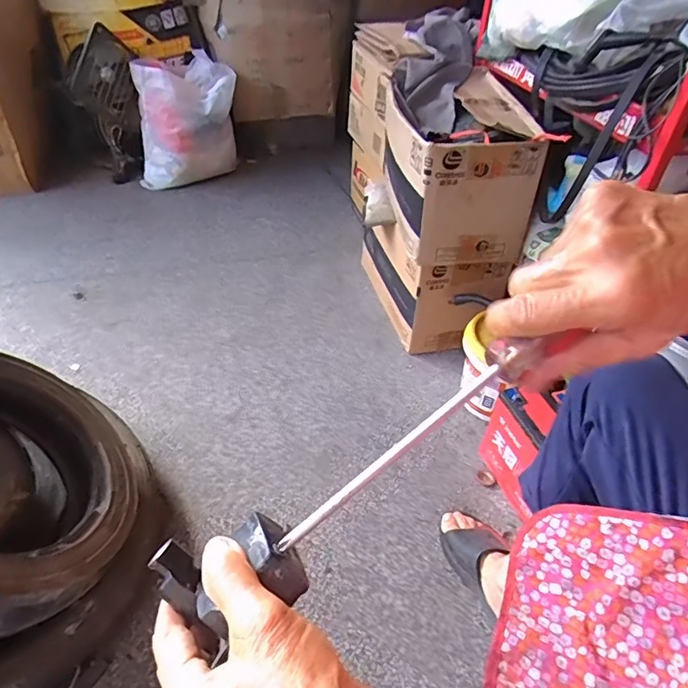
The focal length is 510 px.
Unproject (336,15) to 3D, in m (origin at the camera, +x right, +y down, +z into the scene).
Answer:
(-0.024, -1.028, 1.602)

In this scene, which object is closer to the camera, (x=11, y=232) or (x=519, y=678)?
(x=519, y=678)

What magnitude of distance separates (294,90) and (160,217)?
0.602 meters

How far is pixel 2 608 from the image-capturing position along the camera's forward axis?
20.22 inches

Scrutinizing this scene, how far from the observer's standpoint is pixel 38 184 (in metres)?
1.580

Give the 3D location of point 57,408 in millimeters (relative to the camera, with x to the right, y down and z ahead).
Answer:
(-416, 94, 743)

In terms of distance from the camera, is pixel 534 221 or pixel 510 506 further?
pixel 534 221

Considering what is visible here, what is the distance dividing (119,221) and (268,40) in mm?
697

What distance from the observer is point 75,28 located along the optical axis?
1.465 meters

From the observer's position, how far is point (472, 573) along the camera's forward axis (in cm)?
73.8

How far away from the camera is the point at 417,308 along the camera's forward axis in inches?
42.23

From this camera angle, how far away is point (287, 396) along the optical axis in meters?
1.025

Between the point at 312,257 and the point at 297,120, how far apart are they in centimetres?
62.4

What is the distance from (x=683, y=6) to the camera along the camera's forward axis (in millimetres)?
697

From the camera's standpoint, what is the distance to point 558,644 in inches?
17.66

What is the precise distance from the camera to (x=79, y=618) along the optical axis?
0.625 m

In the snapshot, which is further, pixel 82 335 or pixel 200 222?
pixel 200 222

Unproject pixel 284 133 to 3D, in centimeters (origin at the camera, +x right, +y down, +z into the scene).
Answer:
(-21.3, -74.7, 182.1)

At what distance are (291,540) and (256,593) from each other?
1.19 inches

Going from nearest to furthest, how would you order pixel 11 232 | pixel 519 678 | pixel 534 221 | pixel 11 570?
pixel 519 678
pixel 11 570
pixel 534 221
pixel 11 232

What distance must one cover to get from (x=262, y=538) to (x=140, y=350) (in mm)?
943

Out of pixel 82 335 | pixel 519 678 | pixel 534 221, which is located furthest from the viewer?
pixel 82 335

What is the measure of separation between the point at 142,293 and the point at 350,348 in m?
0.539
